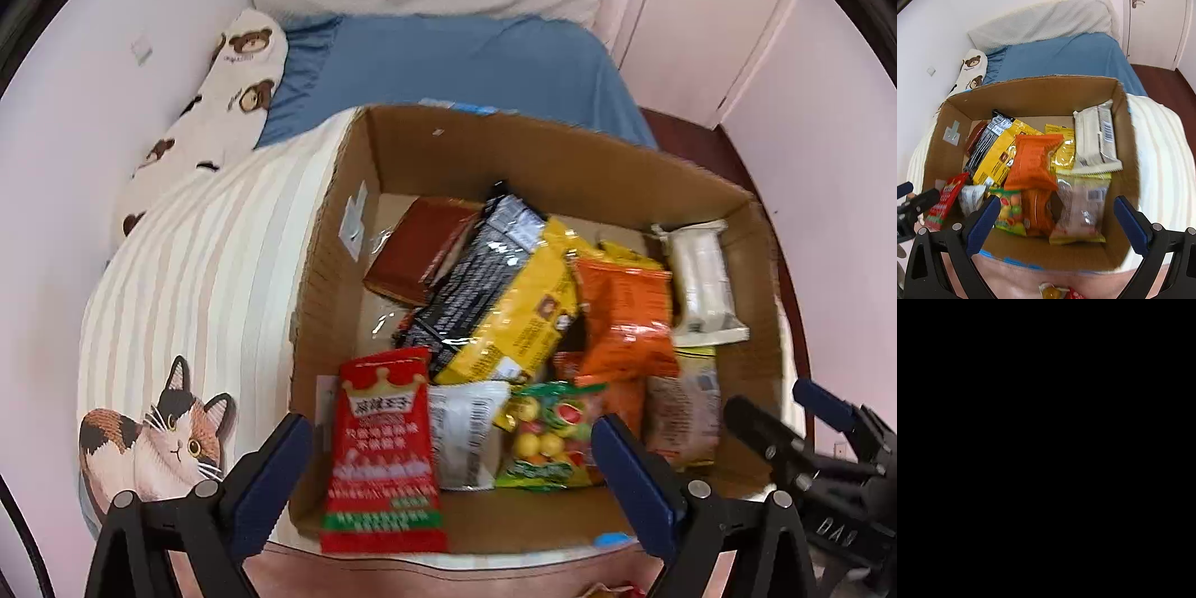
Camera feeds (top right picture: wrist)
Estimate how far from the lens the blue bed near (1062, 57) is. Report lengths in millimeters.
1060 millimeters or so.
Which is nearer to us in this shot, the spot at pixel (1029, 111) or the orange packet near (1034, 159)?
The orange packet near (1034, 159).
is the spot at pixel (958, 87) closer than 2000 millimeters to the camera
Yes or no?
Yes.
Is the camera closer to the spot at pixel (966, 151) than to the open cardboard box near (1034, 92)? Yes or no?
No.
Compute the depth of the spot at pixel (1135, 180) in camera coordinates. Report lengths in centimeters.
Its depth is about 14.5 centimeters.
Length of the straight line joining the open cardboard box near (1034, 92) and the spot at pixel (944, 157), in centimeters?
The distance is about 25.1 centimeters.
